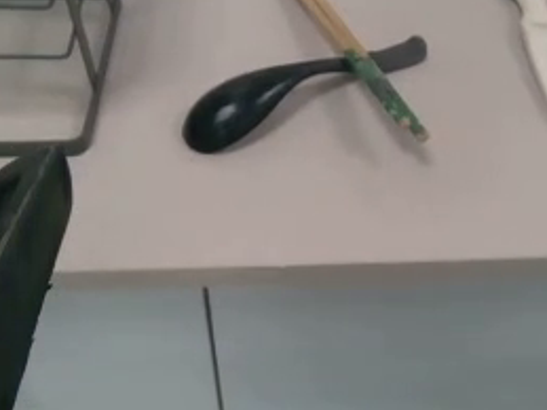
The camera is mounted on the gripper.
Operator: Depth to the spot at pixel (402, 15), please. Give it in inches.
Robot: About 18.4 inches.
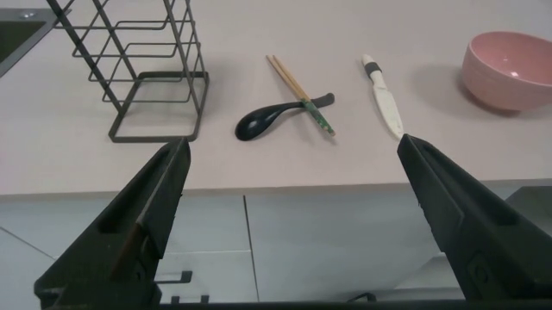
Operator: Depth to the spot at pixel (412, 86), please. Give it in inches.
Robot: About 18.8 inches.
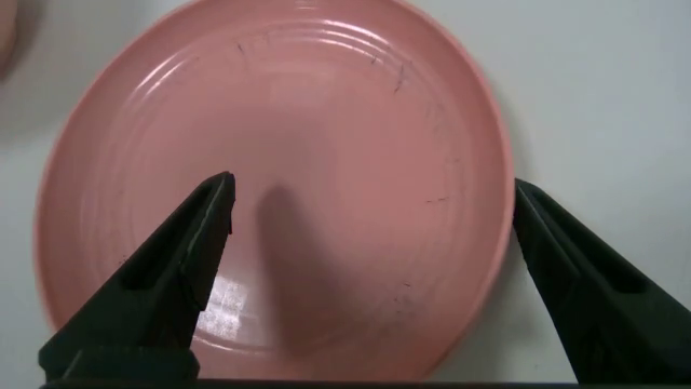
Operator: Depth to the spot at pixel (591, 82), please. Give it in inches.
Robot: About 6.7 inches.
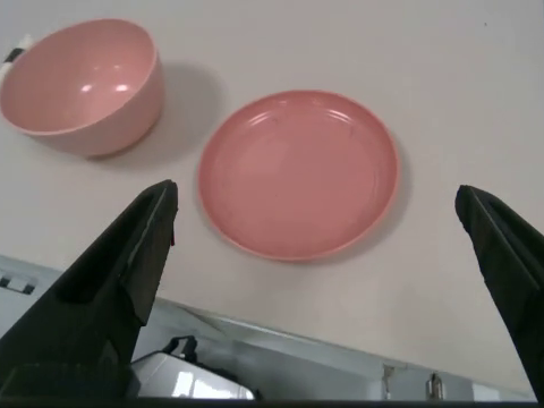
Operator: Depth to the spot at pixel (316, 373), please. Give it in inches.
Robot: About 37.6 inches.
